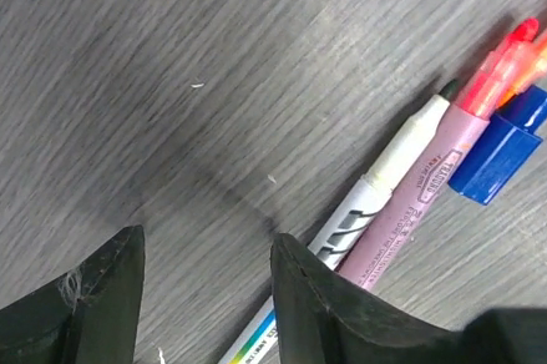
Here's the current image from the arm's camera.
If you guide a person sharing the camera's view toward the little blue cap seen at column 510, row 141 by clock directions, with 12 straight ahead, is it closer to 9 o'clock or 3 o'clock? 3 o'clock
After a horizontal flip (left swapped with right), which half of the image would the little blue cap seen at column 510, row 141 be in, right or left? left
